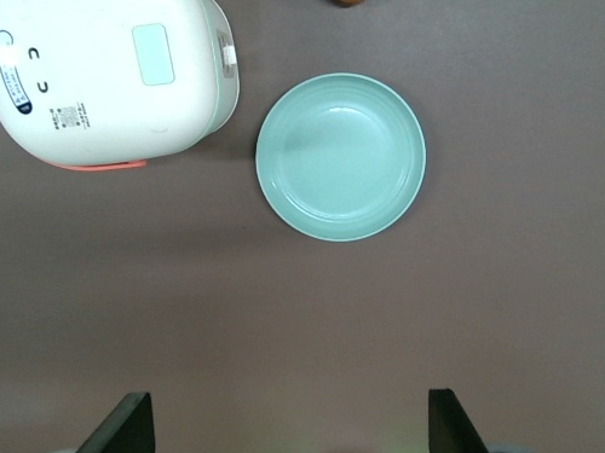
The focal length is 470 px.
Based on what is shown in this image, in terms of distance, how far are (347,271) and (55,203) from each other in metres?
0.383

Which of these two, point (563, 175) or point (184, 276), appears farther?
point (184, 276)

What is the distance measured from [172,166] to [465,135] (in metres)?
0.356

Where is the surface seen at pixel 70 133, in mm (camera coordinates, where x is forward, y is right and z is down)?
(388, -189, -76)

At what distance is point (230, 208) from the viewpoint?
1.938 feet

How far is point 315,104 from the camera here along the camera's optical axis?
0.541 metres

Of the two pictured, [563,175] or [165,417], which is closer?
[563,175]

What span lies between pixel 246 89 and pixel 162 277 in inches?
10.53

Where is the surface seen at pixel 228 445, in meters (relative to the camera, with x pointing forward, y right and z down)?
(0.701, -0.111, 0.328)

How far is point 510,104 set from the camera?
0.531 meters

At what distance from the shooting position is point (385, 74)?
1.744 feet

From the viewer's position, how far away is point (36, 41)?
1.202 ft

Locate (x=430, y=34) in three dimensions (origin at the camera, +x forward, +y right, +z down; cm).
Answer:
(51.5, 14.3, -21.7)

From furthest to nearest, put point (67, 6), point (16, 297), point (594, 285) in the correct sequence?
point (16, 297) > point (594, 285) > point (67, 6)

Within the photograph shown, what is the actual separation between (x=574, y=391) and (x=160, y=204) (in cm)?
62.3

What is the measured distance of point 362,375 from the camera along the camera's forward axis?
65.0 centimetres

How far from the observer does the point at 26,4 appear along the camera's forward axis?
35.9 cm

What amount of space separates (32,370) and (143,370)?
163 mm

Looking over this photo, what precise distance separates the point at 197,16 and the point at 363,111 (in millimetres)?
234

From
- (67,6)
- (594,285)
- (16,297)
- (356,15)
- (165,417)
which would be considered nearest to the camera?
(67,6)

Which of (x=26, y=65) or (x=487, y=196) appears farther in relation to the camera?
(x=487, y=196)

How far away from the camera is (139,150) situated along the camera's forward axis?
1.319ft

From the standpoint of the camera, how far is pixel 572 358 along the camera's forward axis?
0.623 meters
